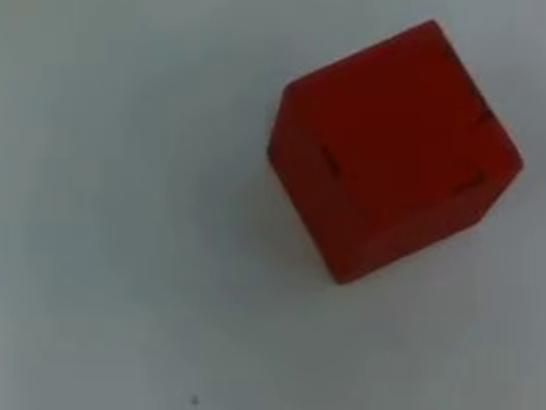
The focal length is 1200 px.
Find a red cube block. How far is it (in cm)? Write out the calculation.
Position in the image: (390, 149)
Opposite edges: (289, 199), (485, 101)
Size in the image = sqrt((485 - 289)^2 + (199 - 101)^2) = 219 px
True size ≈ 6.7 cm
Distance = focal length * true size / size in the image = 1200 * 6.7 / 219 = 36.7 cm
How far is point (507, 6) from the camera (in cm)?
40.6
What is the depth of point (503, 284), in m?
0.378
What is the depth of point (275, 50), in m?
0.403
